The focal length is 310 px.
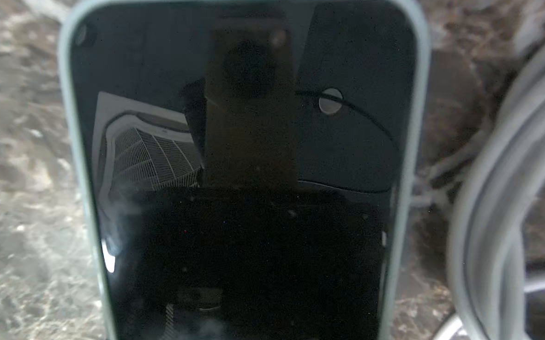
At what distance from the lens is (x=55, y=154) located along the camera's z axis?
0.093 metres

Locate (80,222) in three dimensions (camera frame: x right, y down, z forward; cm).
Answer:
(-6.7, 1.7, 10.2)

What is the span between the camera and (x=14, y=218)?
0.326ft

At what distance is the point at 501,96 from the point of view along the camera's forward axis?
0.097 meters

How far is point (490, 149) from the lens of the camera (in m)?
0.093

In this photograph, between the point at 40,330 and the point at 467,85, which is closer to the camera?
the point at 467,85

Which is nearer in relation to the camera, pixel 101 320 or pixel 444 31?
pixel 444 31

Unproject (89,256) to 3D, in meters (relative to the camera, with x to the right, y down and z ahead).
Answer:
(-0.067, 0.030, 0.107)

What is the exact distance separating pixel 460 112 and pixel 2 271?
0.542 feet

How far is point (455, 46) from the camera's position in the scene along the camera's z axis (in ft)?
0.300

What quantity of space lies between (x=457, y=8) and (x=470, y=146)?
3.8 cm

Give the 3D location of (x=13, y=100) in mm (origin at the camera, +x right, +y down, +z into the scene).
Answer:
(-79, -20, 87)

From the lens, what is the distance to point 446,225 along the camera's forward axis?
11.1 centimetres

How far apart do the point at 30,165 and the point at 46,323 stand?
6.5 centimetres

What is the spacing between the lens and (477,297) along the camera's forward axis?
103 millimetres

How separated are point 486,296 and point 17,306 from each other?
16.6 centimetres

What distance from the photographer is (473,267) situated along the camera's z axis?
0.101m

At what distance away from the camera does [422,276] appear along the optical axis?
118 millimetres

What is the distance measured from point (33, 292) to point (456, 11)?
16.5 cm

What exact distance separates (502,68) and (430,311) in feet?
0.268

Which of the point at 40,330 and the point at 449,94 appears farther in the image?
the point at 40,330
